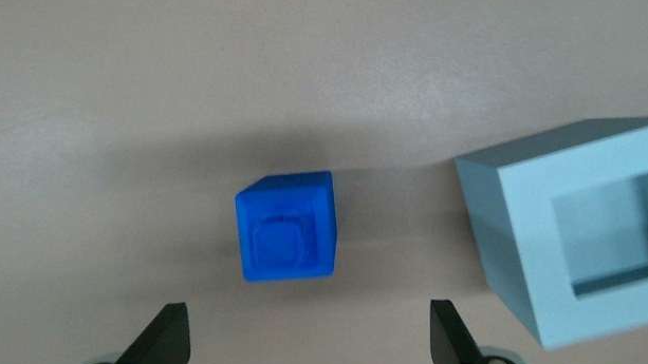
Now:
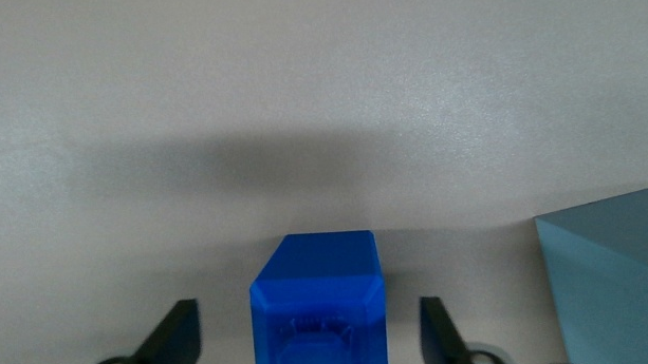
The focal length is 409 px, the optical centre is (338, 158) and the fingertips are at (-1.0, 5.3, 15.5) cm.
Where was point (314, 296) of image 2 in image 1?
[278, 201]
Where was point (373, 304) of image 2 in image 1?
[318, 203]
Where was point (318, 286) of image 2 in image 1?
[281, 196]
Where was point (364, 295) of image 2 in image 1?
[312, 199]
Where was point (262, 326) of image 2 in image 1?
[244, 221]
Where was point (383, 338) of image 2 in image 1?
[331, 233]
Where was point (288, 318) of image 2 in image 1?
[261, 214]
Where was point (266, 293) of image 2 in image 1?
[245, 200]
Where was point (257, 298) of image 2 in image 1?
[240, 203]
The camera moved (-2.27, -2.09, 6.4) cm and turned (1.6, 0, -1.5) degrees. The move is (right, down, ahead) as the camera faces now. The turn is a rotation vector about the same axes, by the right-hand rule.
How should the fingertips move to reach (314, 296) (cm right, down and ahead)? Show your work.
Match in image 1: (278, 201)
Lens distortion: small
With the camera's turn undone = (278, 201) rotated by (-1.6, 0, 1.5) degrees = (277, 211)
Disparity in y = 211 - 296 = -85 px
Pixels from centre = 211 - 158 = 53 px
Depth = (focal length · move down - pixels from centre · move ahead) / disparity = (409 · (-2.09) - 53 · 6.4) / (-85) = (-854.81 - 339.2) / (-85) = -1194.01 / (-85) = 14.0 cm
Right of the camera = (x - centre x) · depth / focal length = (314 - 338) · 14.0 / 409 = -0.8 cm
Down from the camera = (y - centre y) · depth / focal length = (296 - 158) · 14.0 / 409 = 4.7 cm
Offset = (right, down, depth) - fingertips = (-0.8, 4.7, 14.0) - (-1.0, 5.3, 15.5) = (0.2, -0.6, -1.5) cm
Between the fingers? yes
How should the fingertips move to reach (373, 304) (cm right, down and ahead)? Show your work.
Match in image 1: (318, 203)
Lens distortion: small
With the camera's turn undone = (318, 203) rotated by (-1.6, 0, 1.5) degrees = (317, 214)
Disparity in y = 214 - 304 = -90 px
Pixels from centre = 214 - 158 = 56 px
Depth = (focal length · move down - pixels from centre · move ahead) / disparity = (409 · (-2.09) - 56 · 6.4) / (-90) = (-854.81 - 358.4) / (-90) = -1213.21 / (-90) = 13.5 cm
Right of the camera = (x - centre x) · depth / focal length = (373 - 338) · 13.5 / 409 = 1.2 cm
Down from the camera = (y - centre y) · depth / focal length = (304 - 158) · 13.5 / 409 = 4.8 cm
Offset = (right, down, depth) - fingertips = (1.2, 4.8, 13.5) - (-1.0, 5.3, 15.5) = (2.2, -0.5, -2.0) cm
Between the fingers? maybe
